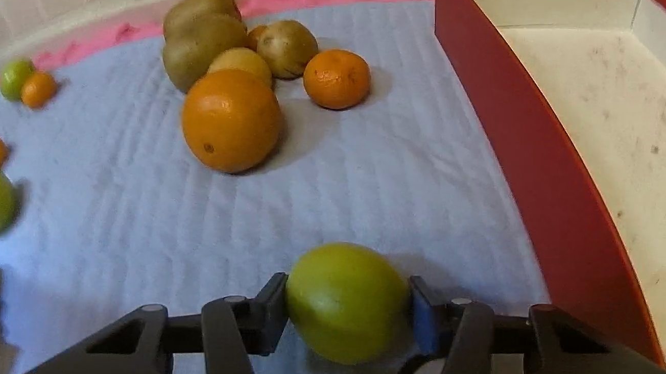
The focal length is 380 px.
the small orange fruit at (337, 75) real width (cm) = 4
